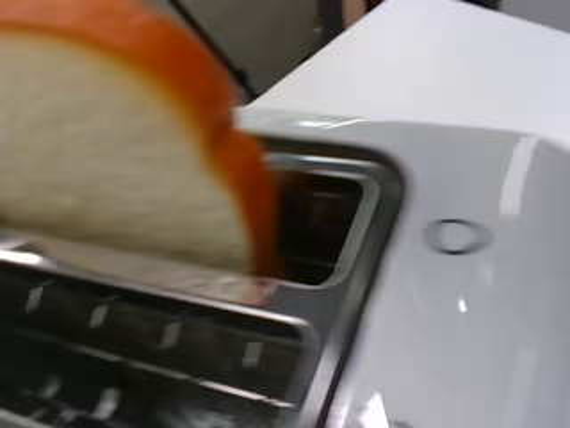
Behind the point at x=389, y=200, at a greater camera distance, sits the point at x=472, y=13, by 43.6 centimeters.
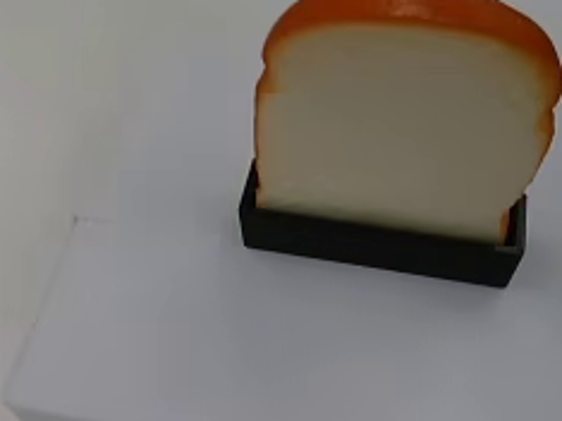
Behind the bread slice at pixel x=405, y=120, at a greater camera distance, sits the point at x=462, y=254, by 4.6 centimeters.
